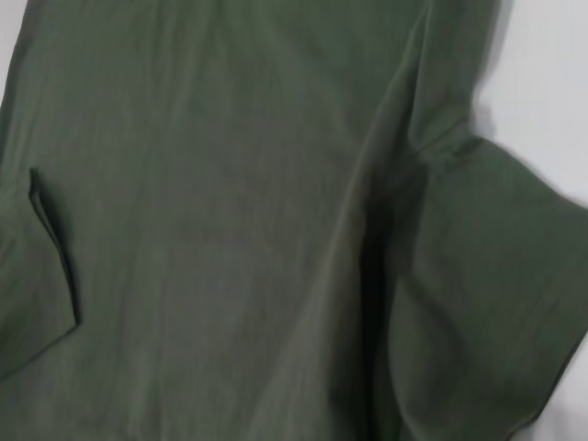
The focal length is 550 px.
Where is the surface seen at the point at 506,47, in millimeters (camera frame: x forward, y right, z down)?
(256, 94, -80)

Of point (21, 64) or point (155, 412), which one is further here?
point (21, 64)

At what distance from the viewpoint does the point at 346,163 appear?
0.960ft

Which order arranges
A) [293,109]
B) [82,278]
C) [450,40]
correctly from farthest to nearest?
[82,278], [293,109], [450,40]

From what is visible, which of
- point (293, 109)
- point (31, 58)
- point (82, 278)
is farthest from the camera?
point (31, 58)

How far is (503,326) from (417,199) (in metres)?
0.069

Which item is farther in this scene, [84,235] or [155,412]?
[84,235]

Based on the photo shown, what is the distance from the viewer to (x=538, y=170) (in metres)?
0.234

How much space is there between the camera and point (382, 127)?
0.278 metres

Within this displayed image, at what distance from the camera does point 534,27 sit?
25.1 cm

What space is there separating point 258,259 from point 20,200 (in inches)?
11.64

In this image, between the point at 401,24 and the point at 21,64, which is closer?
the point at 401,24

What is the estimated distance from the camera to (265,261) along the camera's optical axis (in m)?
0.310

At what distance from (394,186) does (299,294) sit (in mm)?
74

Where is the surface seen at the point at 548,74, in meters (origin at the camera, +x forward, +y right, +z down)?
(0.241, 0.107, -0.063)

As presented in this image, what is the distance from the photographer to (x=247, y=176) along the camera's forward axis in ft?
1.102

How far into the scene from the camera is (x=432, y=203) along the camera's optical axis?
25.7 centimetres

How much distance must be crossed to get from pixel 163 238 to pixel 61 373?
0.427ft

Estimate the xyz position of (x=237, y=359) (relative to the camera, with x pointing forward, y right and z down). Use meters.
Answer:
(0.305, -0.034, 0.075)

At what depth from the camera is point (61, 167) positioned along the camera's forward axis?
476 millimetres

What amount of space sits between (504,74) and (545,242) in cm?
8.0

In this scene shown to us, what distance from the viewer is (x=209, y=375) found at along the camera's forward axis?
0.315 meters

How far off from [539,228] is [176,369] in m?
0.217
